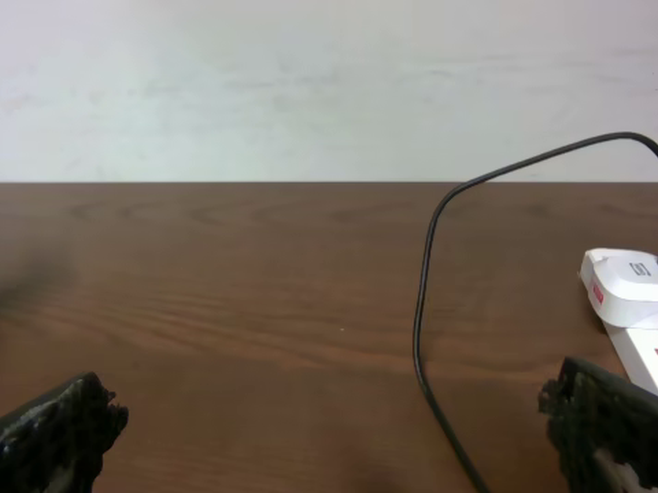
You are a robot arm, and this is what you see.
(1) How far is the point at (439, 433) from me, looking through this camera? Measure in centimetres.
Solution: Roughly 27.4 cm.
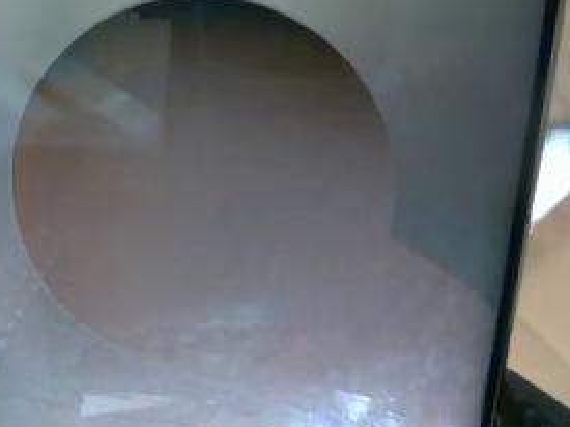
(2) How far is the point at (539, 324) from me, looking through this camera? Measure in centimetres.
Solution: Roughly 91.6 cm.
